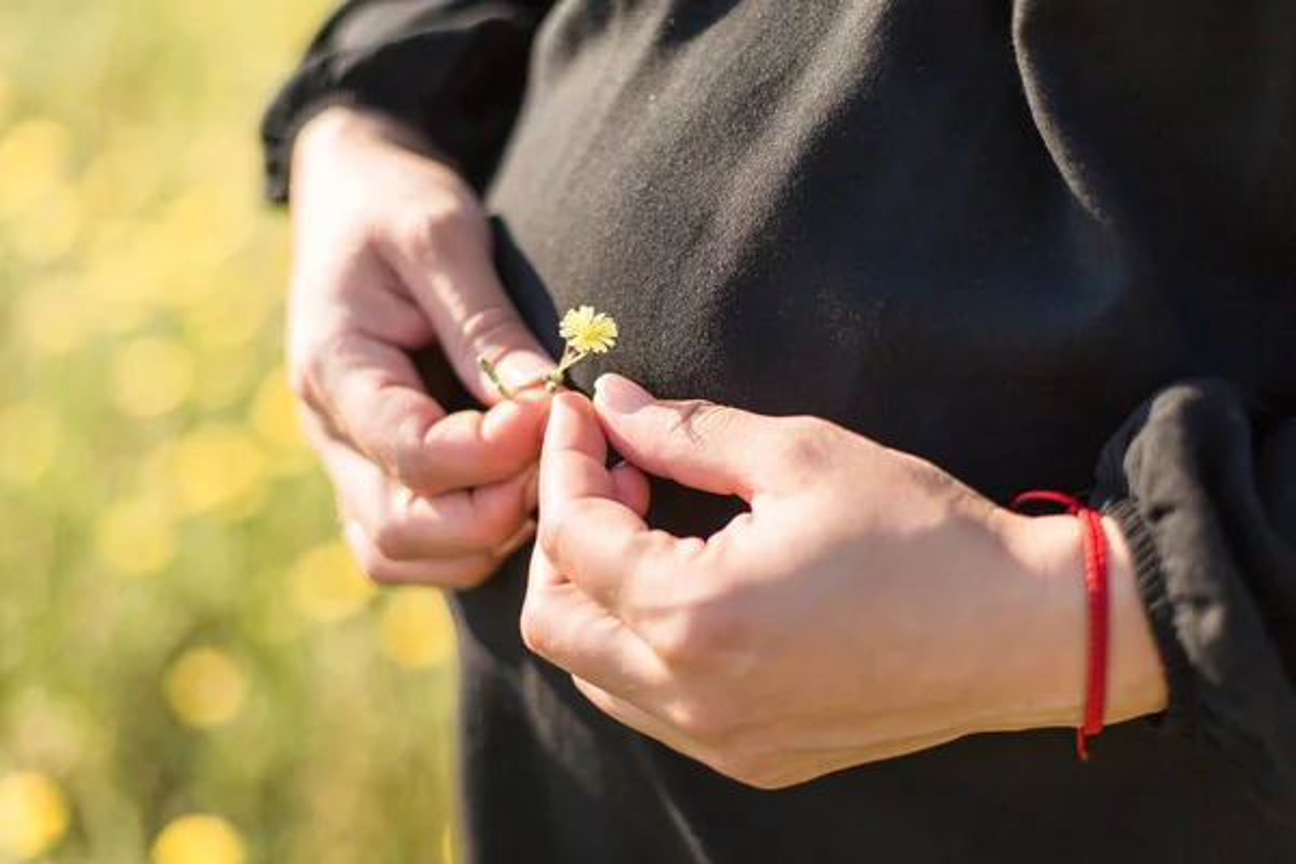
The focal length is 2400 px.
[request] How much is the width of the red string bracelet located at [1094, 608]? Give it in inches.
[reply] approx. 0.2in
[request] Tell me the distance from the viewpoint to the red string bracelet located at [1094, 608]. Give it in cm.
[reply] approx. 58.2cm
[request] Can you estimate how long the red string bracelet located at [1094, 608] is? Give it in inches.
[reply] approx. 2.5in
